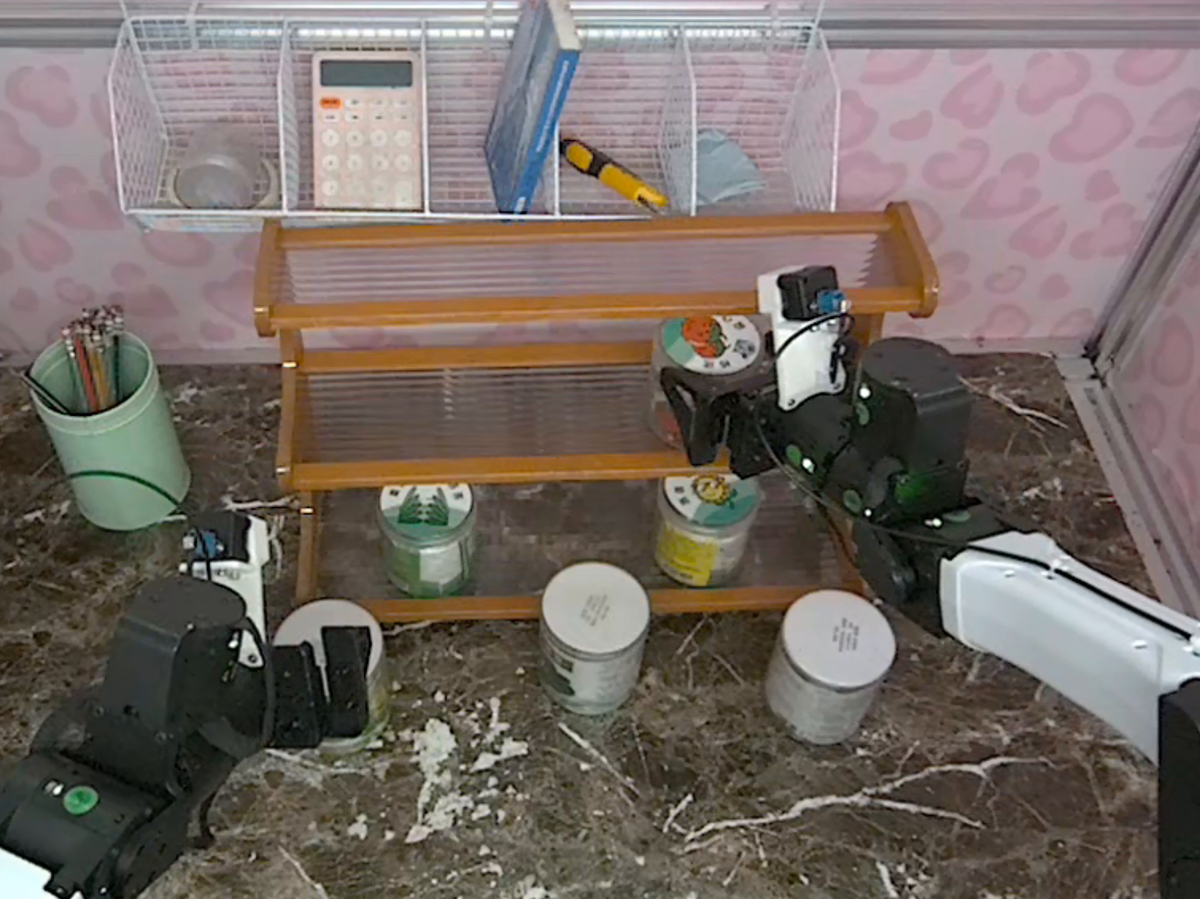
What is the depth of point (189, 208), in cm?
97.9
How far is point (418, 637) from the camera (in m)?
1.02
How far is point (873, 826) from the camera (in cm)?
91.2
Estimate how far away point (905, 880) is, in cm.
88.3
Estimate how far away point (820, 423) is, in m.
0.79
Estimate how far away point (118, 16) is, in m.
0.93
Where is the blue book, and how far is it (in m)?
(526, 110), 0.905 m
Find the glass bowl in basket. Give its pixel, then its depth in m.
(207, 180), 0.980 m
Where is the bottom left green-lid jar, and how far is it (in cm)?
(426, 528), 97.3 cm
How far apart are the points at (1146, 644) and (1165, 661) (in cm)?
1.9
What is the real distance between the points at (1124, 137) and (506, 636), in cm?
72.2
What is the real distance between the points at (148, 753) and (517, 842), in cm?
39.9
